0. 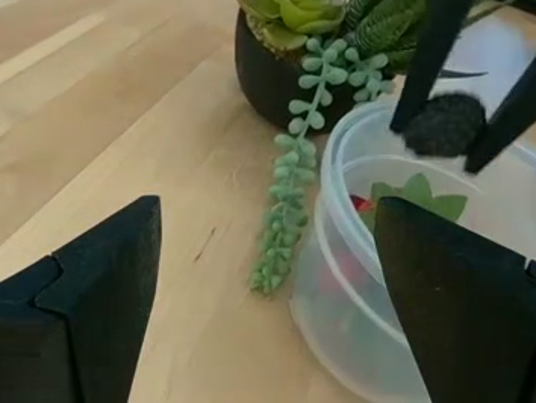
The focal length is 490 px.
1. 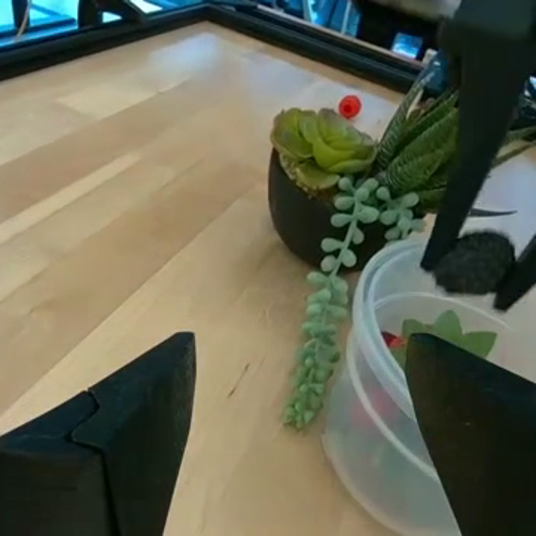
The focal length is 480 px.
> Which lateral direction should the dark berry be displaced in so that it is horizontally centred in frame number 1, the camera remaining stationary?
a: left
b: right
a: left
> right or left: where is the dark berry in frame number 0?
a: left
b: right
b: right
